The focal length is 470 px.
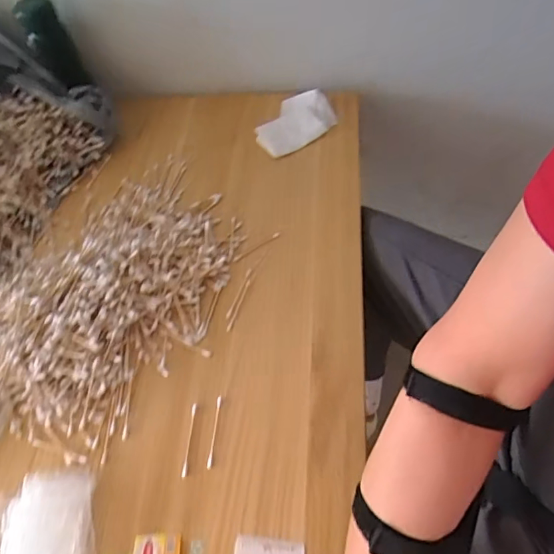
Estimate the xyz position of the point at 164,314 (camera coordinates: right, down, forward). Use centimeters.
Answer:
(-12.8, 4.1, 53.7)

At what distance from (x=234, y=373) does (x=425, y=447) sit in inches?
9.66

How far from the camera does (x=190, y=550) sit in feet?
1.417

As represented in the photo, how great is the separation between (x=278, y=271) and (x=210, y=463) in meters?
0.221

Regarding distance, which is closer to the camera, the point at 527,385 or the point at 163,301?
the point at 527,385

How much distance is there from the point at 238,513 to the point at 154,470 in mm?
90

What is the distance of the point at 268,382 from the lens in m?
0.506

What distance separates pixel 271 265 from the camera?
1.856ft

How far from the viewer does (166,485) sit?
0.457 metres

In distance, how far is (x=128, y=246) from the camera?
552mm

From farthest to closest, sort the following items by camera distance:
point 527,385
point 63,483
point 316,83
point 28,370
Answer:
point 316,83, point 28,370, point 63,483, point 527,385

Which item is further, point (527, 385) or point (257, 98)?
point (257, 98)

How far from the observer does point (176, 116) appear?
0.654 metres

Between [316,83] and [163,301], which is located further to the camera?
[316,83]

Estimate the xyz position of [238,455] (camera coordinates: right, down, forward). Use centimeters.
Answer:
(-3.8, 17.5, 47.4)

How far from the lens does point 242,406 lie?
1.627ft

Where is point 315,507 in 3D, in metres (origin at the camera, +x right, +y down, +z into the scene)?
(0.036, 0.212, 0.448)

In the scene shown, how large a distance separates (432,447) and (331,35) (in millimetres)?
416

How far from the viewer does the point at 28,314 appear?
518 mm

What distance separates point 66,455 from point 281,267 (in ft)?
0.983

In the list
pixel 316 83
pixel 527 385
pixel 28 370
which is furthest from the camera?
pixel 316 83

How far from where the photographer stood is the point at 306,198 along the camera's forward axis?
603mm

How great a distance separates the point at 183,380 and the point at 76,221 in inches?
10.69
